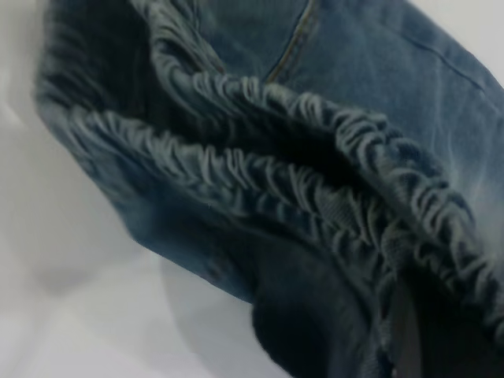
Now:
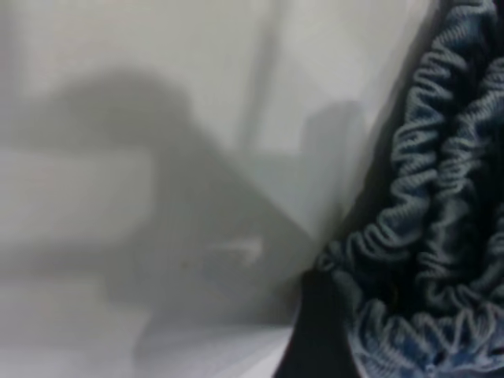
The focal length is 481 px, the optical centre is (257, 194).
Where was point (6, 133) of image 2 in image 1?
out of view
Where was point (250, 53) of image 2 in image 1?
out of view
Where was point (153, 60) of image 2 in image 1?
out of view
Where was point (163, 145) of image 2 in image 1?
out of view
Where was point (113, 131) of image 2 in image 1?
out of view
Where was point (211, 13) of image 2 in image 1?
out of view
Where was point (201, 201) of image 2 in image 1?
out of view
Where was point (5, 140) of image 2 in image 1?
out of view
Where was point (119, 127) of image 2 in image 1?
out of view
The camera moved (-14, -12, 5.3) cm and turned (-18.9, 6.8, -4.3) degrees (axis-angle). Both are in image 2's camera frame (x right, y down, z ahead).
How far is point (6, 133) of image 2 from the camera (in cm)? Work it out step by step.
Same point in image 1: out of view, so can't triangulate
Depth by eye ≈ 7.3 cm
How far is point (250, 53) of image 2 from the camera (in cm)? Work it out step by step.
Same point in image 1: out of view, so can't triangulate
Depth by eye ≈ 9.4 cm
